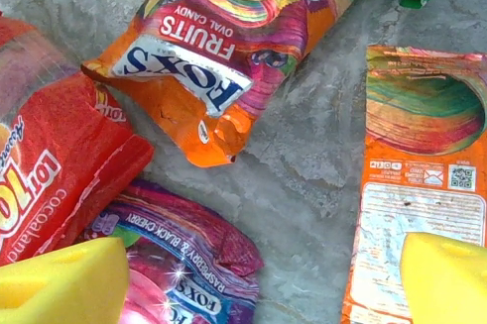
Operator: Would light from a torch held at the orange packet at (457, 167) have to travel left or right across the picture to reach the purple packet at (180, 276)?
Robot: left
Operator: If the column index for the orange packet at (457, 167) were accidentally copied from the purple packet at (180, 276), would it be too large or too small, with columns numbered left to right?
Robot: too small
